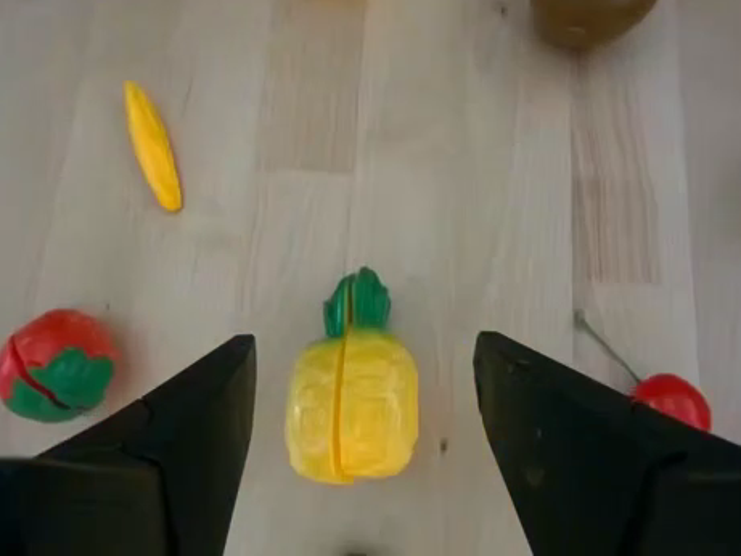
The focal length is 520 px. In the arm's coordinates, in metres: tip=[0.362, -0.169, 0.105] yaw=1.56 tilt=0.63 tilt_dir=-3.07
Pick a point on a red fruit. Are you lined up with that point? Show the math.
Red fruit: pixel (53, 363)
Where the gripper would land, going straight down: (351, 384)
Offset right in the picture ≈ -0.107 m
Offset up in the picture ≈ 0.009 m
Picture right, in the arm's axes = (cos(yaw), sin(yaw)) = (cos(1.56), sin(1.56)) = (0.011, 1.000)
Picture up, in the arm's axes = (-sin(yaw), cos(yaw)) = (-1.000, 0.011)
Move = offset right · picture right + offset up · picture up = -0.107 · (0.011, 1.000) + 0.009 · (-1.000, 0.011) = (-0.010, -0.107) m
New position = tip + move = (0.362, -0.169) + (-0.010, -0.107) = (0.352, -0.276) m
Length of the move = √((-0.010)² + (-0.107)²) = 0.107 m
Lined up (within 0.02 m)? 0.107 ≥ 0.02, so no
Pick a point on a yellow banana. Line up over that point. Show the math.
Yellow banana: pixel (153, 143)
Where the gripper would land, going straight down: (351, 384)
Offset right in the picture ≈ -0.086 m
Offset up in the picture ≈ 0.109 m
Picture right, in the arm's axes = (cos(yaw), sin(yaw)) = (cos(1.56), sin(1.56)) = (0.011, 1.000)
Picture up, in the arm's axes = (-sin(yaw), cos(yaw)) = (-1.000, 0.011)
Move = offset right · picture right + offset up · picture up = -0.086 · (0.011, 1.000) + 0.109 · (-1.000, 0.011) = (-0.110, -0.085) m
New position = tip + move = (0.362, -0.169) + (-0.110, -0.085) = (0.252, -0.254) m
Length of the move = √((-0.110)² + (-0.085)²) = 0.139 m
Already lined up (within 0.02 m)? 0.139 ≥ 0.02, so no
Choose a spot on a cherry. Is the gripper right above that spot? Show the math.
Cherry: pixel (671, 399)
Where the gripper would land, going straight down: (351, 384)
Offset right in the picture ≈ 0.113 m
Offset up in the picture ≈ -0.005 m
Picture right, in the arm's axes = (cos(yaw), sin(yaw)) = (cos(1.56), sin(1.56)) = (0.011, 1.000)
Picture up, in the arm's axes = (-sin(yaw), cos(yaw)) = (-1.000, 0.011)
Move = offset right · picture right + offset up · picture up = 0.113 · (0.011, 1.000) + (-0.005) · (-1.000, 0.011) = (0.006, 0.113) m
New position = tip + move = (0.362, -0.169) + (0.006, 0.113) = (0.368, -0.056) m
Length of the move = √(0.006² + 0.113²) = 0.113 m
Lined up (within 0.02 m)? 0.113 ≥ 0.02, so no
